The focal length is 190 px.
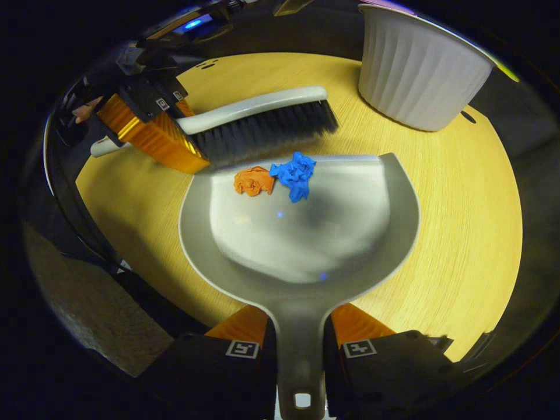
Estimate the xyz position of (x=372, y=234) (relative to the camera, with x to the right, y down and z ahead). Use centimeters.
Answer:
(8.5, 2.5, 15.7)

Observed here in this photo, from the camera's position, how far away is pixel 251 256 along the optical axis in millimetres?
172

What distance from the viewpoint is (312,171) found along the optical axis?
0.593ft

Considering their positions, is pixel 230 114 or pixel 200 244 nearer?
pixel 230 114

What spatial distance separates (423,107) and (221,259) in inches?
12.66

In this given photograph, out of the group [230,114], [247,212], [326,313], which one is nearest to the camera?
[326,313]

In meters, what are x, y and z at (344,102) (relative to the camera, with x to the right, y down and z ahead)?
(0.100, -0.201, 0.246)

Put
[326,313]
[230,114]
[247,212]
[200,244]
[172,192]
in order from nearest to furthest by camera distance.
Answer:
1. [326,313]
2. [230,114]
3. [200,244]
4. [247,212]
5. [172,192]

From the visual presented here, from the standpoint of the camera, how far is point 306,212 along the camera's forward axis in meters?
0.179

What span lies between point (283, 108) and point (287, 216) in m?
0.114

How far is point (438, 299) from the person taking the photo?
0.126 meters

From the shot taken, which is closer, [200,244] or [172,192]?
[200,244]

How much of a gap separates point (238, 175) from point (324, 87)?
0.261m

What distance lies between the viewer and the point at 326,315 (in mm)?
98

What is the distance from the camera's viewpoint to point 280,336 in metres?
0.084

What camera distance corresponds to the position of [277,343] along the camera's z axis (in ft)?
0.251

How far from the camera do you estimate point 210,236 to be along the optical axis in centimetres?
18.0

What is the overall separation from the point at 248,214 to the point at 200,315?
0.140 m

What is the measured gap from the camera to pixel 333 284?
13.7cm

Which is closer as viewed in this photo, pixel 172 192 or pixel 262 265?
pixel 262 265

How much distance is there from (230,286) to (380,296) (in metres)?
0.138

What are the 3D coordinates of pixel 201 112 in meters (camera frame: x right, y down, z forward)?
(-0.156, -0.212, 0.291)

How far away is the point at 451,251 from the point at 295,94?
0.247 meters
